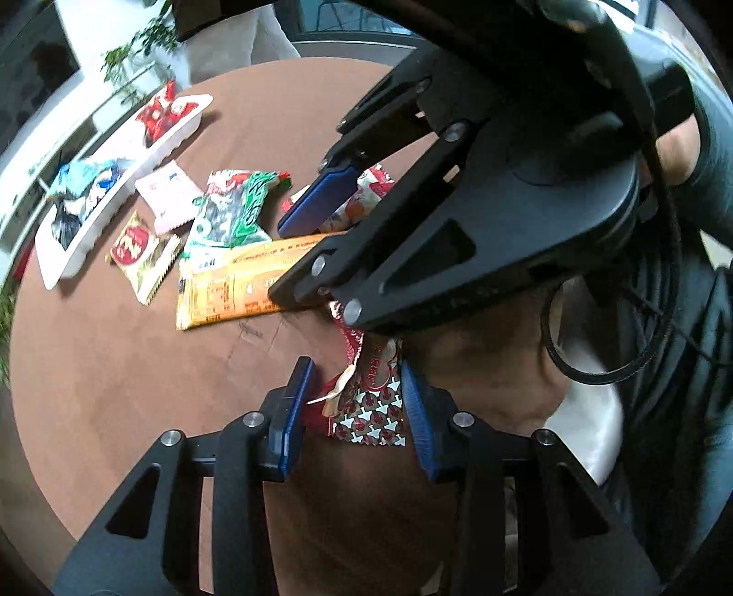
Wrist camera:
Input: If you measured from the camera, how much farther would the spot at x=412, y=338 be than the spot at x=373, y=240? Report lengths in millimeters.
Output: 60 mm.
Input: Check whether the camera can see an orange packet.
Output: Yes.
